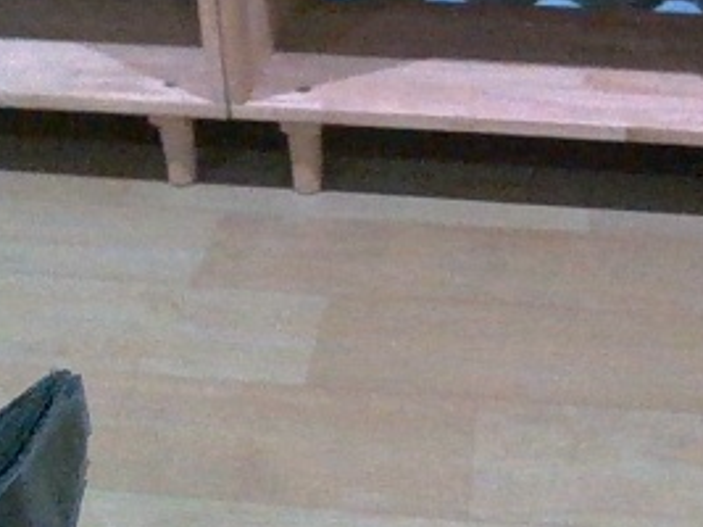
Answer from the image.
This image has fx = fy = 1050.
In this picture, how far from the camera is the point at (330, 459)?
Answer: Its depth is about 816 millimetres.
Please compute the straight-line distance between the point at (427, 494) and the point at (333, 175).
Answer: Straight line: 447 millimetres.
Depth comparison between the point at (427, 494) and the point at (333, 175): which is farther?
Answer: The point at (333, 175) is farther.
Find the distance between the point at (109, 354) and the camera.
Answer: The camera is 926 millimetres from the point at (109, 354).
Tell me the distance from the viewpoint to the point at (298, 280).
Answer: Depth: 998 millimetres.
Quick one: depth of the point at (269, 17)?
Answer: Its depth is about 1139 millimetres.
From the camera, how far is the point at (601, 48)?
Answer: Looks like 1168 millimetres.
